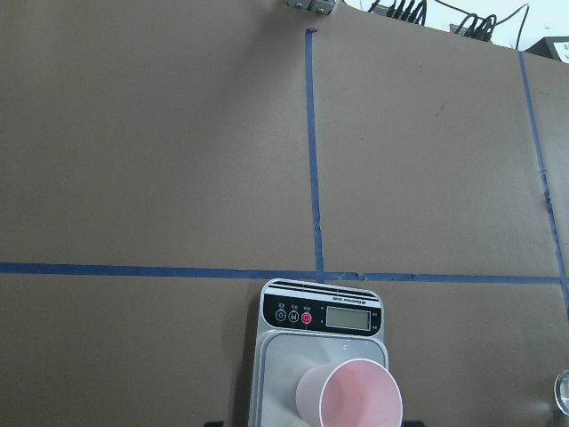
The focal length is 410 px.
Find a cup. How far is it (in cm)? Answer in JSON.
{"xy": [352, 393], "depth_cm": 40.8}
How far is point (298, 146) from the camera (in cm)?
52.4
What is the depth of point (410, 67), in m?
0.62
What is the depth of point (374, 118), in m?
0.57
